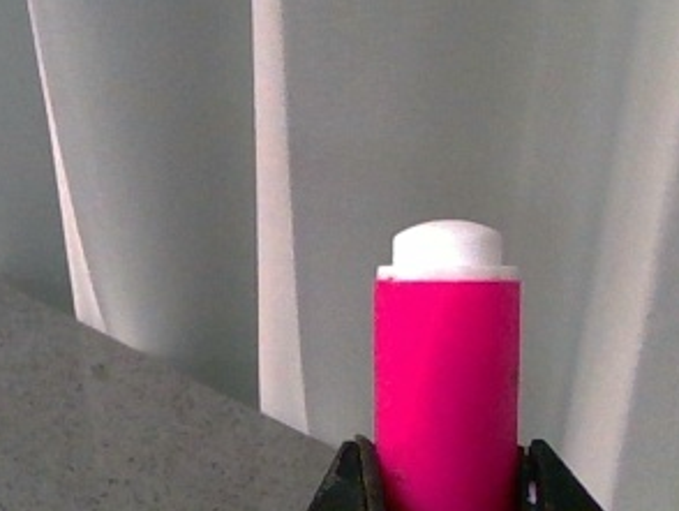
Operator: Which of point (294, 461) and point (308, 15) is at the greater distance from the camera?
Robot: point (294, 461)
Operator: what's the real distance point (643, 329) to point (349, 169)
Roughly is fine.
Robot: approximately 6 inches
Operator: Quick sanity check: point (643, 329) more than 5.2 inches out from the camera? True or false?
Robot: true
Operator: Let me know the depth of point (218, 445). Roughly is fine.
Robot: approximately 18 inches
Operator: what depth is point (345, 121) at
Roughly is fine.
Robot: approximately 15 inches
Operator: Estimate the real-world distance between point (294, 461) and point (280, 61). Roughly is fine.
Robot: approximately 8 inches
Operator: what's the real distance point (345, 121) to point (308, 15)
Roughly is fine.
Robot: approximately 2 inches
